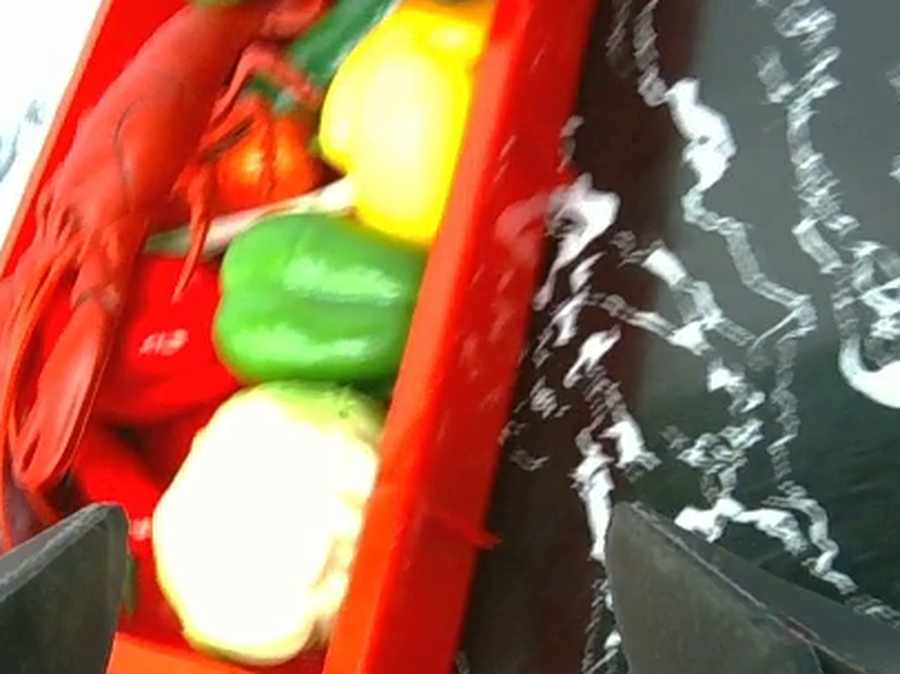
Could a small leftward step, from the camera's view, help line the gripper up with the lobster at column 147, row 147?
Yes

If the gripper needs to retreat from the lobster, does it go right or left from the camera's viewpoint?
Right

